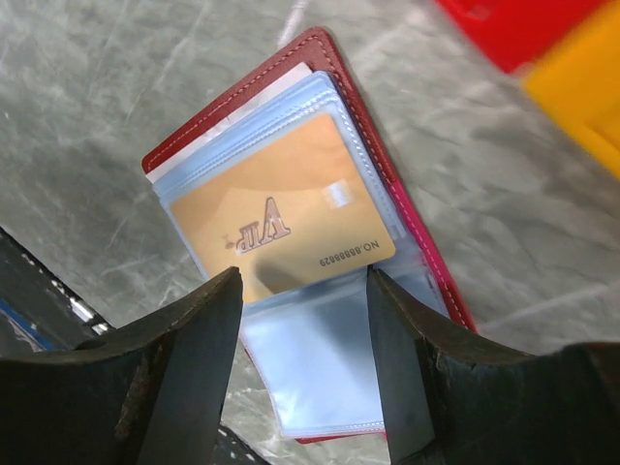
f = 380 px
Looking from the gripper camera, is the thin pale credit card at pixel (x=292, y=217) or the yellow bin at pixel (x=573, y=81) the one closer to the fingertips?
Answer:
thin pale credit card
Looking at the frame, which way is the red cover at pixel (x=513, y=31) from the thin pale credit card, up or down?
Answer:
up
I need the red cover at pixel (x=513, y=31) lined up with the gripper without moving the gripper. Should I move it left or right, as it appears in the image?
Answer:
left
